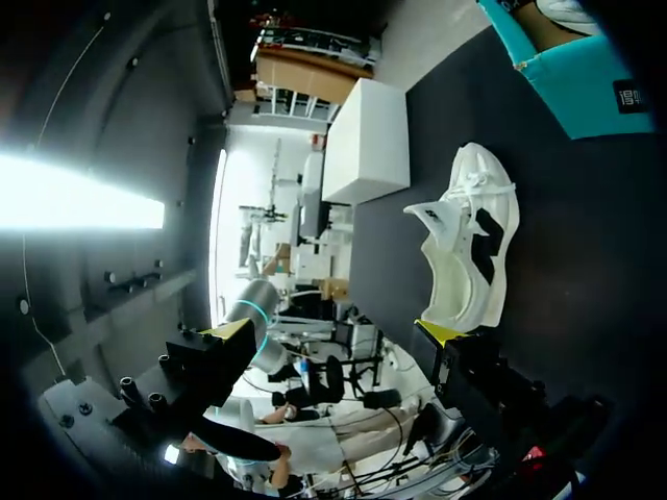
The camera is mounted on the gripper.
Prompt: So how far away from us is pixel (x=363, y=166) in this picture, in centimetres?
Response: roughly 47.5 centimetres

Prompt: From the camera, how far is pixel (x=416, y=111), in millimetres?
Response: roughly 469 millimetres

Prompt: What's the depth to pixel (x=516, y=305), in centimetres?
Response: roughly 22.2 centimetres

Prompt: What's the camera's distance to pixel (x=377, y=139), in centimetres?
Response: roughly 48.3 centimetres

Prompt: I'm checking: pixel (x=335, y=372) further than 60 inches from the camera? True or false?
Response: true

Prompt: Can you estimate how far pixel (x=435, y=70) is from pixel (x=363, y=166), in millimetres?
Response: roughly 327 millimetres

